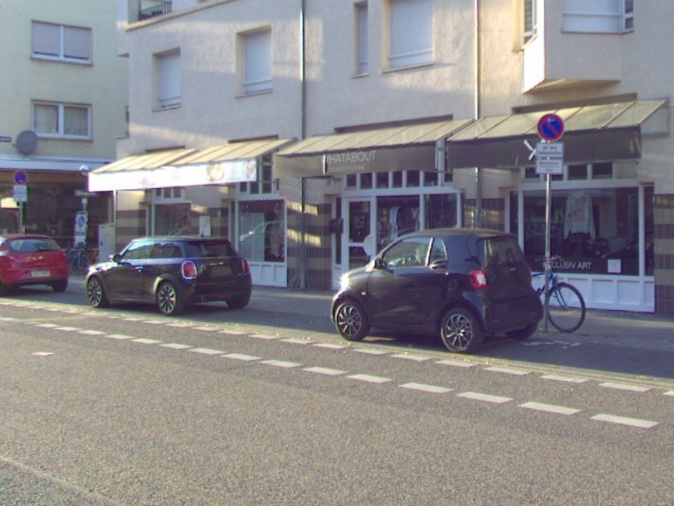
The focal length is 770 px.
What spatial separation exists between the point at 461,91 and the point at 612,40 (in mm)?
3388

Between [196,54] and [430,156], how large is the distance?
9900 millimetres

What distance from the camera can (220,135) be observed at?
21.0 m

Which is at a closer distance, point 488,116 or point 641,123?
point 641,123

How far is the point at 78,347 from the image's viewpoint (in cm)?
1054

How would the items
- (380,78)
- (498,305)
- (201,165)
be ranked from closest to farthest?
(498,305)
(380,78)
(201,165)

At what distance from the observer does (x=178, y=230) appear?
77.3 ft

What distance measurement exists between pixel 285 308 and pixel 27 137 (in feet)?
64.8

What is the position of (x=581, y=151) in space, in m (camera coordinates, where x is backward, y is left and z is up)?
(-11.27, -3.68, 1.48)

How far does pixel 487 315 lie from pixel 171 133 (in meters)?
15.3

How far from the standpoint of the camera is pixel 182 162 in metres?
22.5

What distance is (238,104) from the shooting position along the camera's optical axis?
67.3 ft

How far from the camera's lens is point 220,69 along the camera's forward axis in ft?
68.8

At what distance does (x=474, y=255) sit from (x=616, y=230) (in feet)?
37.7

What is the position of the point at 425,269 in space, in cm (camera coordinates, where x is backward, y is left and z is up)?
(-999, -116, -20)

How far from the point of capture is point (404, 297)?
34.0 feet

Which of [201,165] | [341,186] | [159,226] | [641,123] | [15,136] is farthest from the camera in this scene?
[15,136]

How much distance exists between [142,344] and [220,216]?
34.0 feet

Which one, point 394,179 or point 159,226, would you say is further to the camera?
point 159,226

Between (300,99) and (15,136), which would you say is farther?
(15,136)

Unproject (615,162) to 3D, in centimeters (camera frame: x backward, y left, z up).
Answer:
(-1219, -457, 143)

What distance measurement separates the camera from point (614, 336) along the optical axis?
1092 cm

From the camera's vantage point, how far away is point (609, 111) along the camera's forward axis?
13063 mm
